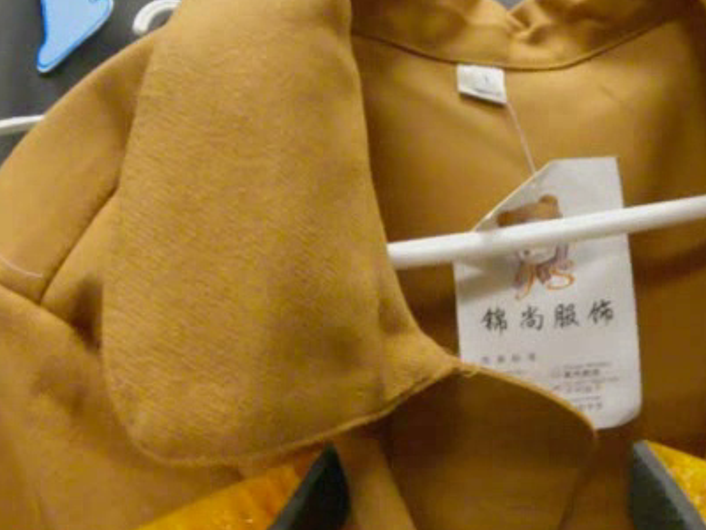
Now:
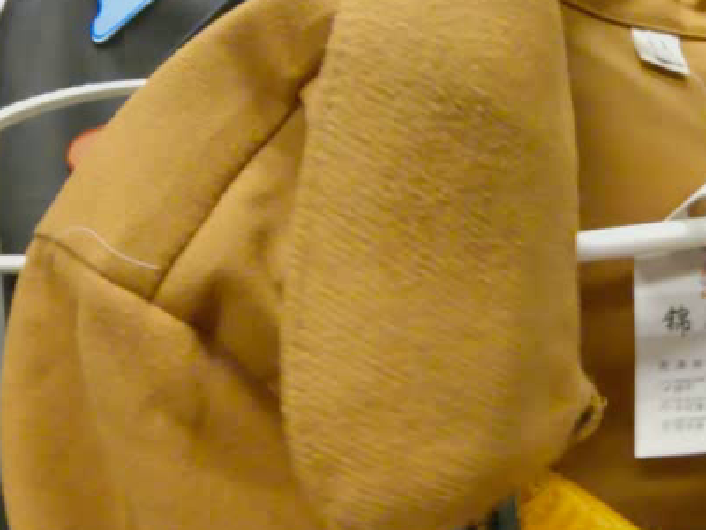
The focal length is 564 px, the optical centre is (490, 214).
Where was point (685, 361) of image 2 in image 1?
[504, 356]
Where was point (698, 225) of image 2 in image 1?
[504, 233]
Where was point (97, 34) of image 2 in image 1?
[42, 64]
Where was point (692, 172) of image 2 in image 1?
[501, 185]
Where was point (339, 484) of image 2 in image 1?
[139, 405]
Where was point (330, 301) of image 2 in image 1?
[141, 269]
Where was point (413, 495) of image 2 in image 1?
[190, 418]
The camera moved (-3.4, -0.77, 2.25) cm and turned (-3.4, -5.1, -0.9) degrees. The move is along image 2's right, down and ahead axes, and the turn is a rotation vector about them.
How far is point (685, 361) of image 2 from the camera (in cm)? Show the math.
Same point in image 1: (504, 356)
Lens distortion: too large to triangulate
Estimated depth ≈ 12.7 cm
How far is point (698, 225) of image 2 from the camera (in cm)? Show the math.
Same point in image 1: (504, 233)
Lens distortion: too large to triangulate
Estimated depth ≈ 12.3 cm
